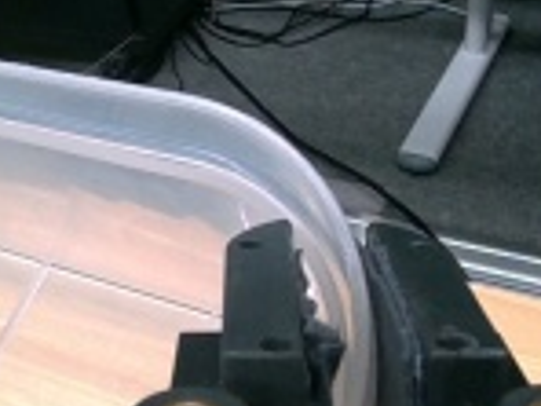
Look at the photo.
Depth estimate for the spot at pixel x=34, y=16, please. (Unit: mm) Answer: 1527
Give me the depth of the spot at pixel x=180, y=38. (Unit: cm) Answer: 174.1
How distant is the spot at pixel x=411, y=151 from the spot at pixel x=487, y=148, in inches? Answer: 5.8
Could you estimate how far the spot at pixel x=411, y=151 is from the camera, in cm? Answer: 134.4
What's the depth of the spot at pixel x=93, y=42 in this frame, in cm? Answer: 154.9
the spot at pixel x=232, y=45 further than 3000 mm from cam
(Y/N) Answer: N
